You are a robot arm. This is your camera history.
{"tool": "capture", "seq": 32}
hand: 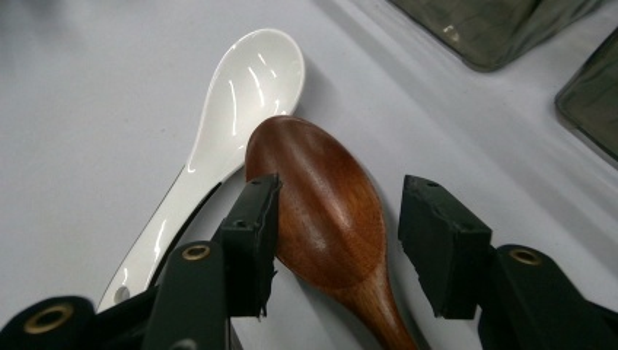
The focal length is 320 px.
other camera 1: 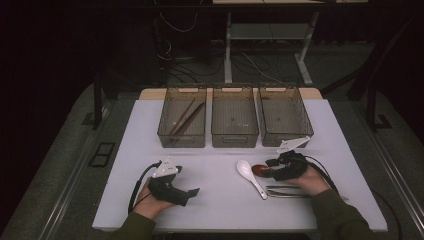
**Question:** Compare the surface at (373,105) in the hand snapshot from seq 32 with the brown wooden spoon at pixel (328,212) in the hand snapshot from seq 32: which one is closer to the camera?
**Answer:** the brown wooden spoon at pixel (328,212) in the hand snapshot from seq 32

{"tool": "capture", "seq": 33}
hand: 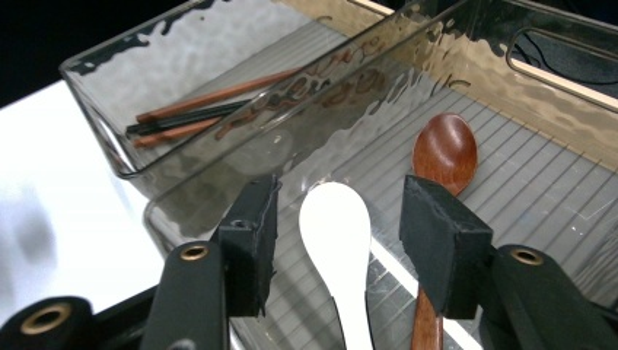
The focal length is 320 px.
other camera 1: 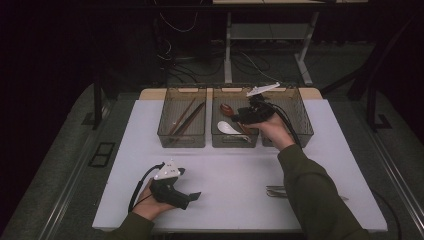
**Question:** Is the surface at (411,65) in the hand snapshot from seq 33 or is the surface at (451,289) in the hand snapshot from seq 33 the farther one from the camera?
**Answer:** the surface at (411,65) in the hand snapshot from seq 33

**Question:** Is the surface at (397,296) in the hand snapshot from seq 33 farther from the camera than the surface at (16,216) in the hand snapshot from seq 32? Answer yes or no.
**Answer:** yes

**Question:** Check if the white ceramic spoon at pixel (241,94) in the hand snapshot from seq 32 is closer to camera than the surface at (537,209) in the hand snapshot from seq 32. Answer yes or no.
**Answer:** no

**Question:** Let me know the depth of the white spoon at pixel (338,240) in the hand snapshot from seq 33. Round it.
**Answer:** 7 inches

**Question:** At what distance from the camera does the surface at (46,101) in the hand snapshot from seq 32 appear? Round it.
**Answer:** 7 inches

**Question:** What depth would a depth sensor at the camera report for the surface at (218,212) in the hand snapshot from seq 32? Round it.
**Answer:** 5 inches

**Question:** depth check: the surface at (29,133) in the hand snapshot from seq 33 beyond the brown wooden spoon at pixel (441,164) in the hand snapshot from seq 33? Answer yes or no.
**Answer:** yes

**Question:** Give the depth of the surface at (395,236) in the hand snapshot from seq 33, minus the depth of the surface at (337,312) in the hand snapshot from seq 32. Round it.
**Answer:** 4 inches

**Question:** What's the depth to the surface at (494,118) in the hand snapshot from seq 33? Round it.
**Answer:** 10 inches

